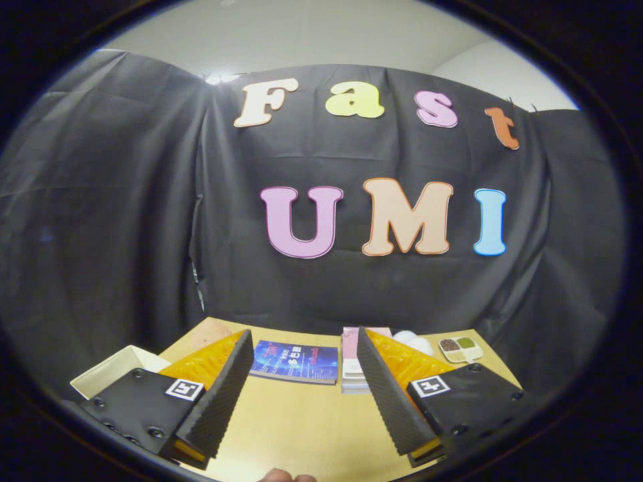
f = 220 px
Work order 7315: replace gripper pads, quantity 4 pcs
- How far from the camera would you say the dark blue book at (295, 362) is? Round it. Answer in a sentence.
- The depth at the dark blue book at (295, 362) is 53 cm.
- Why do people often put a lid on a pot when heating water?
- The lid keeps heat in, so the water boils sooner.
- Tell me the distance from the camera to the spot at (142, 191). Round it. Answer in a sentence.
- The z-distance from the camera to the spot at (142, 191) is 60 cm.
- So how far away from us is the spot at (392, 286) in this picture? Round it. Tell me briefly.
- The depth at the spot at (392, 286) is 80 cm.
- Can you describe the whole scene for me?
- A fisheye view looks past two black and orange gripper jaws at a pale wooden table. Books, a pale open container and a small tray with dark and green contents sit on the table. Behind it hangs a wrinkled black cloth decorated with large coloured letters.
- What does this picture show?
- A two-jawed gripper is held over a light wooden table with a few items on it, in front of a black cloth backdrop with colourful letters.
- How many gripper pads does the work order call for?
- 4 pcs
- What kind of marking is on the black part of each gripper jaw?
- Each one has a small square black-and-white marker.
